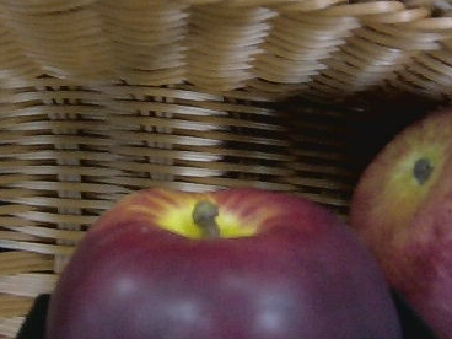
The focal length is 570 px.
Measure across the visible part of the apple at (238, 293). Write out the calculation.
Real size ≈ 8.5 cm
Endpoints: (53, 293), (388, 293)
Size in the image = 388 − 53 = 335 px
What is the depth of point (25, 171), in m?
0.196
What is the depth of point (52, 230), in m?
0.197
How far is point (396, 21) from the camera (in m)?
0.147
